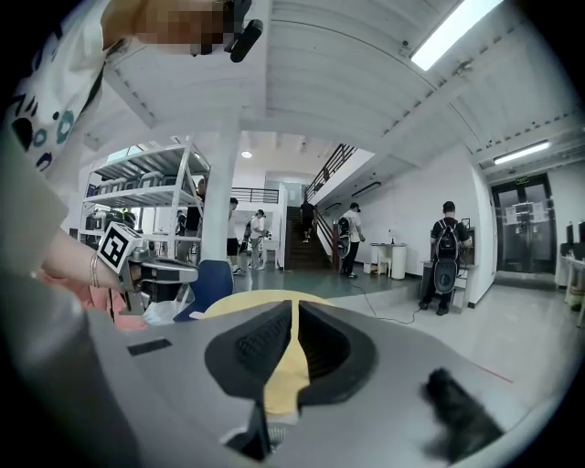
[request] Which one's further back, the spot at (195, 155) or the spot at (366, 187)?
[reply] the spot at (366, 187)
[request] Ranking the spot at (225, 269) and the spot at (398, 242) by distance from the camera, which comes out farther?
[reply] the spot at (398, 242)
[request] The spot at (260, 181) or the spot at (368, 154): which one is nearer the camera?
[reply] the spot at (368, 154)
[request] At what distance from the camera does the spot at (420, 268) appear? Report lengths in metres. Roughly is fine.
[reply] 2.3 meters
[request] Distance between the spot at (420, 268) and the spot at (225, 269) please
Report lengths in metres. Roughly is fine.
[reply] 3.6 meters
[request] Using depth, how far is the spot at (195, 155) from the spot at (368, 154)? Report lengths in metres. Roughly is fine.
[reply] 2.9 meters
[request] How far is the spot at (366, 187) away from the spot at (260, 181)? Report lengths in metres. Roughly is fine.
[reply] 5.5 meters
